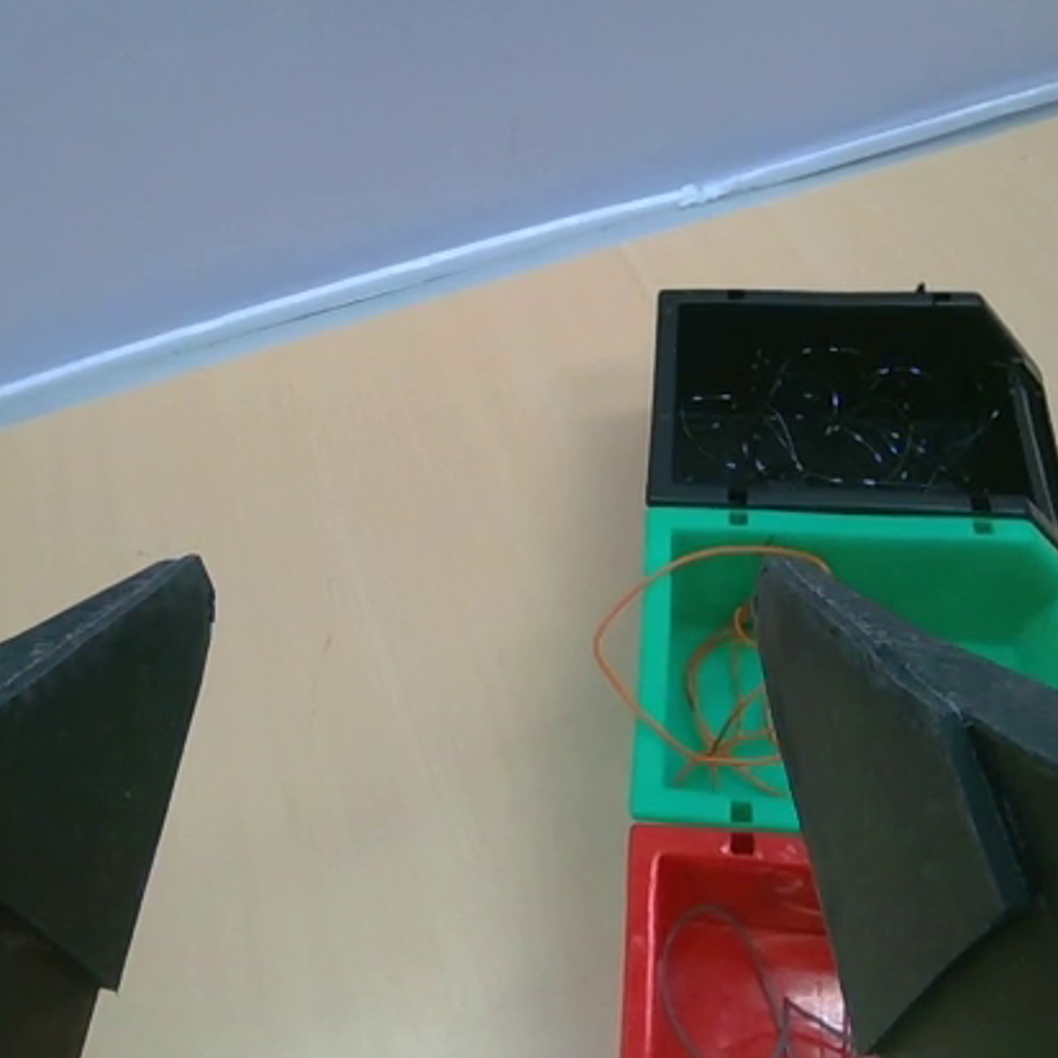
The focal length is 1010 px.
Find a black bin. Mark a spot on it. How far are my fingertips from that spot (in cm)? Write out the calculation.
Where the fingertips would meet: at (480, 577), depth ≈ 14.9 cm
Black bin: at (800, 400), depth ≈ 46.5 cm
Ahead = object depth − fingertip depth = 46.5 − 14.9 = 31.6 cm
Right of the fingertips ≈ 13.6 cm
Down from the fingertips ≈ -4.7 cm
Total distance = √(ahead² + right² + down²) = √(31.6² + 13.6² + (-4.7)²) = 34.7 cm
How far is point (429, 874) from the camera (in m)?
0.380
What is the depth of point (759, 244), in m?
0.578
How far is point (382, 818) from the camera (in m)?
0.394
